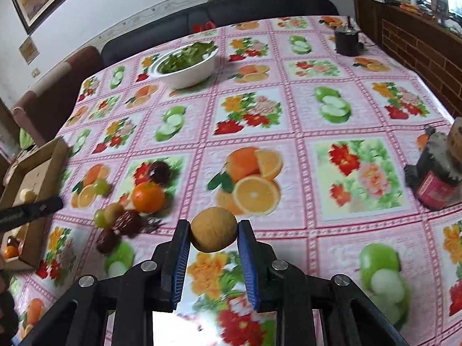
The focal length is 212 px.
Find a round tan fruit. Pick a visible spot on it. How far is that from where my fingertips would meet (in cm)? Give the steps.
Where the fingertips would meet: at (213, 229), depth ≈ 12.9 cm
Round tan fruit: at (213, 233), depth ≈ 11.0 cm
Ahead = object depth − fingertip depth = 11.0 − 12.9 = -1.9 cm
Right of the fingertips ≈ 0.0 cm
Down from the fingertips ≈ -0.3 cm
Distance = √(ahead² + right² + down²) = √((-1.9)² + 0.0² + (-0.3)²) = 1.9 cm
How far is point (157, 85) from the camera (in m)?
0.45
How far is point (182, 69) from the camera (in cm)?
37.6
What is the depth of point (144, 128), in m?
0.35
